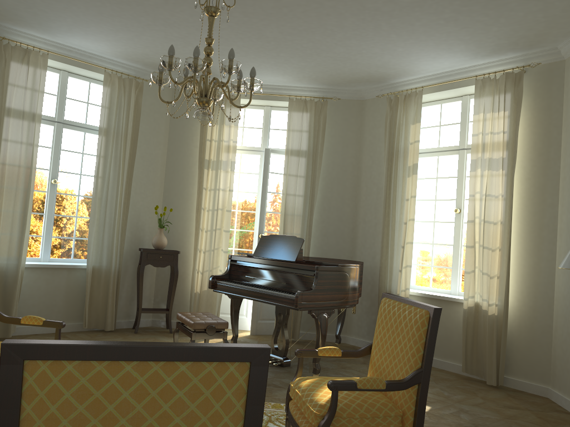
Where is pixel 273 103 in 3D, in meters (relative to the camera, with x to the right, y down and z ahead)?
(-0.17, -1.64, 7.34)

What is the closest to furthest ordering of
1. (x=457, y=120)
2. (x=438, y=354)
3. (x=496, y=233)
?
(x=496, y=233)
(x=438, y=354)
(x=457, y=120)

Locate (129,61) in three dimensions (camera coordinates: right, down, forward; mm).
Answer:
(-2067, -2030, 6582)

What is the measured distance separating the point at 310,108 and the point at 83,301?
159 inches

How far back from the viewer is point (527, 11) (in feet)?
14.6

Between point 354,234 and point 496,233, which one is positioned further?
point 354,234

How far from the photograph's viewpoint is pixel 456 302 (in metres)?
5.81

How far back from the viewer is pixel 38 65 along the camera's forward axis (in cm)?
587

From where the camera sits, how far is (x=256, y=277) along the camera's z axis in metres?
5.50

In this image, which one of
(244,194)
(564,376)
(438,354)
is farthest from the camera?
(244,194)

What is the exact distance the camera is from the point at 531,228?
5.26 metres

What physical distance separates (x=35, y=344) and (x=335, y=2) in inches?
165

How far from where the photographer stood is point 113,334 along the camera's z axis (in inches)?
251

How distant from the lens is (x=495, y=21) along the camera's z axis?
4686mm

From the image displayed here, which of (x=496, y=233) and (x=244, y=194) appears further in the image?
(x=244, y=194)

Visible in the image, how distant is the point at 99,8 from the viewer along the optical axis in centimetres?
505

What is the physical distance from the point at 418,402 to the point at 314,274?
2.35 metres

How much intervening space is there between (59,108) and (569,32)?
5.99 m

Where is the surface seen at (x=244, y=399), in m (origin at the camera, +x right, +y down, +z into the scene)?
(-0.11, 0.51, 1.35)

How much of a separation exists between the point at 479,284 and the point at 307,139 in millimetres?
3010

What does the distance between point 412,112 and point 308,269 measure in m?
2.70

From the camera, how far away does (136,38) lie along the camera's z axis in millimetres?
5758

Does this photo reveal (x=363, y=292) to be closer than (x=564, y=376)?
No
